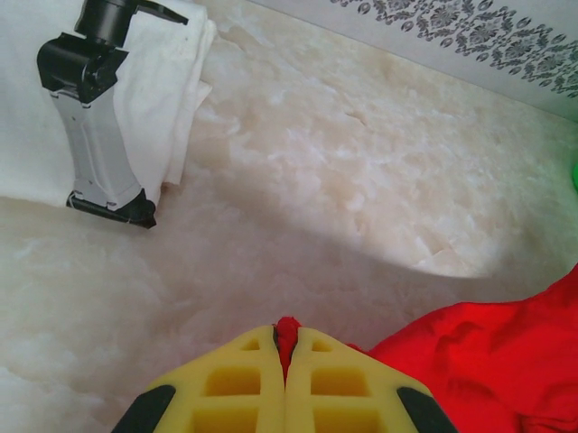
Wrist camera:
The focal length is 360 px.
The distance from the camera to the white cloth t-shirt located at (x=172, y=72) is 29.7 cm.
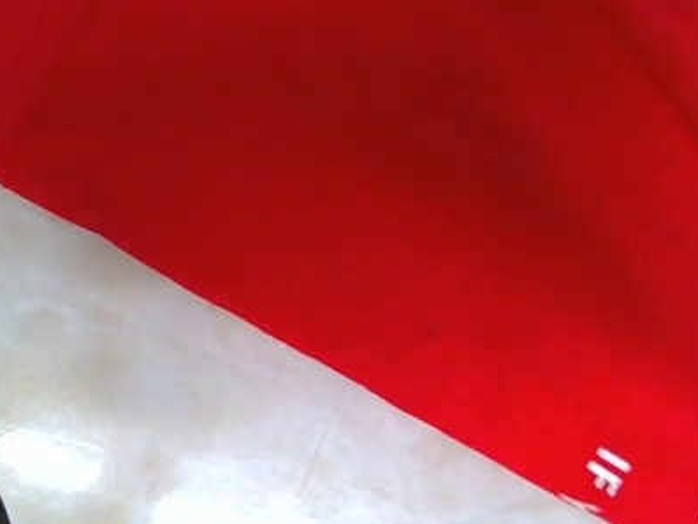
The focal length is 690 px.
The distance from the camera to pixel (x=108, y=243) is 14.5 cm.
